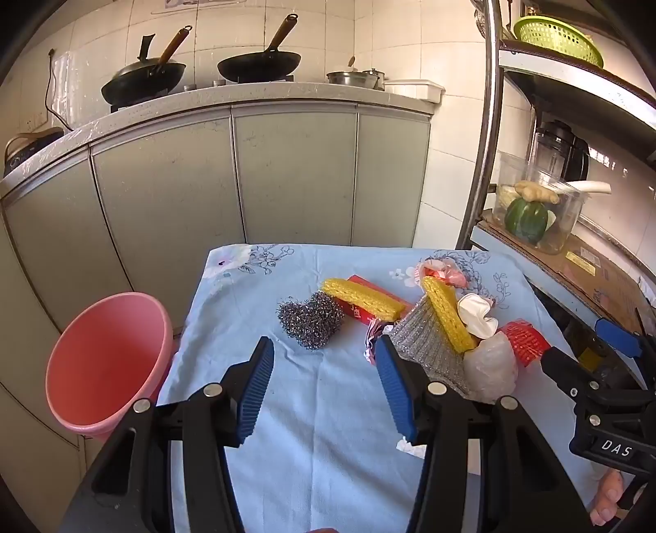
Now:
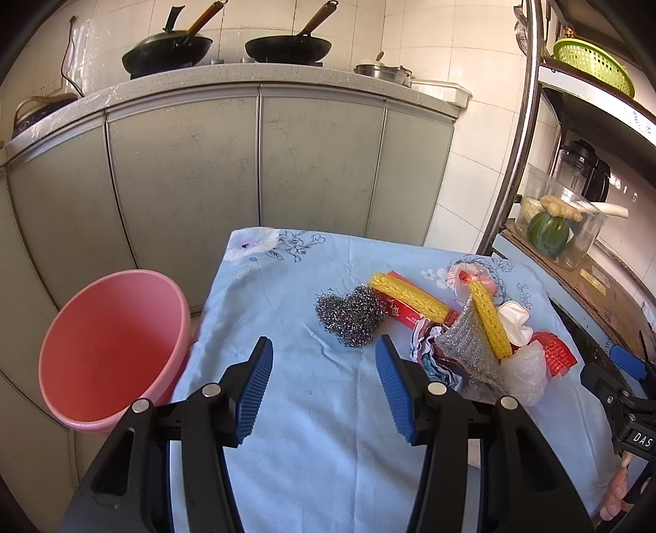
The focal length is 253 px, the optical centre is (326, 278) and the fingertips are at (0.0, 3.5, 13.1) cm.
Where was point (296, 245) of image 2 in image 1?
[267, 259]
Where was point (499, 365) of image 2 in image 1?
[461, 359]
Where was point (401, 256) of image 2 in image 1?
[368, 258]
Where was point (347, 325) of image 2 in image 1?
[301, 329]
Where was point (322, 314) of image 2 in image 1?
[282, 321]
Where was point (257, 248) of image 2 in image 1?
[231, 264]
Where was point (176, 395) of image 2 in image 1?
[159, 399]
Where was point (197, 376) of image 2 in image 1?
[176, 381]
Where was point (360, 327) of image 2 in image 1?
[312, 331]
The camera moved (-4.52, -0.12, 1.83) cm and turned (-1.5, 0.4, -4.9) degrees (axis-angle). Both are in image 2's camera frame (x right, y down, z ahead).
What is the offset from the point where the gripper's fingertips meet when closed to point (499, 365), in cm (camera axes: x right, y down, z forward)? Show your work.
In image 1: (461, 359)
Lens distortion: too large to triangulate
Depth by eye ≈ 18.1 cm
Right of the camera ≈ 15.8 cm
Down from the camera ≈ 7.9 cm
Offset = (right, down, depth) - fingertips = (15.8, 7.9, 18.1) - (0.0, 3.5, 13.1) = (15.8, 4.4, 5.0) cm
Between the fingers? no
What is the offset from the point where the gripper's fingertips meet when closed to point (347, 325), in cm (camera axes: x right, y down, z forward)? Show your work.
In image 1: (301, 329)
Lens distortion: small
Without the rotation = (301, 329) rotated by (1.5, -0.4, 4.9) degrees = (295, 320)
Parallax in x = 295 - 347 = -52 px
Pixels from centre = 295 - 326 = -31 px
Depth = (focal length × move right - pixels from centre × move ahead) / parallax = (253 × (-4.52) - (-31) × 1.83) / (-52) = (-1143.56 - (-56.73)) / (-52) = -1086.83 / (-52) = 20.9 cm
Right of the camera = (x - centre x) × depth / focal length = (347 - 326) × 20.9 / 253 = 1.7 cm
Down from the camera = (y - centre y) × depth / focal length = (325 - 278) × 20.9 / 253 = 3.9 cm
Offset = (right, down, depth) - fingertips = (1.7, 3.9, 20.9) - (0.0, 3.5, 13.1) = (1.7, 0.4, 7.8) cm
Between the fingers? no
